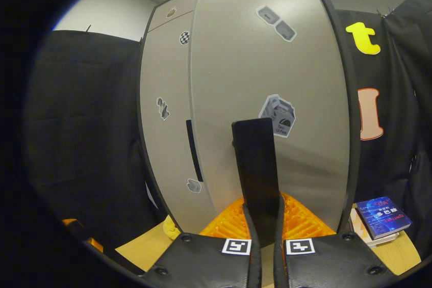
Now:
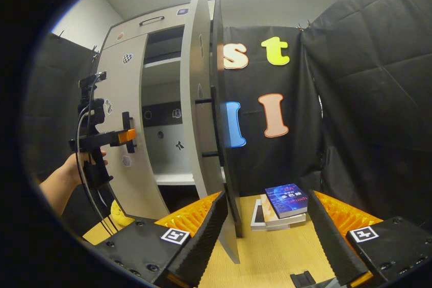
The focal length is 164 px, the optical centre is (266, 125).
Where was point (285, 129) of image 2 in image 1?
[380, 131]
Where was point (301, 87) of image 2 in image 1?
[394, 83]
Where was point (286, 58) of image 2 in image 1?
[376, 47]
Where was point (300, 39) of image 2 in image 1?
[384, 27]
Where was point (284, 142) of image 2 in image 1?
[374, 147]
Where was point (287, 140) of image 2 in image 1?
[378, 144]
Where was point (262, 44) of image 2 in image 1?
[348, 29]
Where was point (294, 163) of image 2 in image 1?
[383, 170]
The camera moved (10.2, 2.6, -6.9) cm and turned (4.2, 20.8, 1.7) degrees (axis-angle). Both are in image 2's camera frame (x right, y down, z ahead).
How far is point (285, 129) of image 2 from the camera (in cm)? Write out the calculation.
Same point in image 1: (380, 131)
Lens distortion: too large to triangulate
Depth ≈ 53.3 cm
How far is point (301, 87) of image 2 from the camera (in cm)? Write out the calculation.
Same point in image 1: (394, 83)
Lens distortion: too large to triangulate
Depth ≈ 53.5 cm
